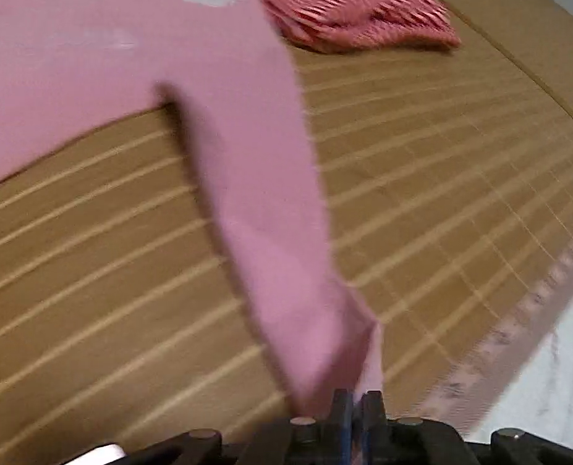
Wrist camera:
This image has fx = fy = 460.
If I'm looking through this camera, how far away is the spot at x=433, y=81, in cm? 48.7cm or so.
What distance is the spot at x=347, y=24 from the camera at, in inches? Its depth is about 17.3in.
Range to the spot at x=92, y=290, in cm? About 24.1cm.
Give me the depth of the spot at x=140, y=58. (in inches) That's 14.2in.
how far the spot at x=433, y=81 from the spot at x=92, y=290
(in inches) Around 16.4in.
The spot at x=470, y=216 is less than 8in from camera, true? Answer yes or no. No.
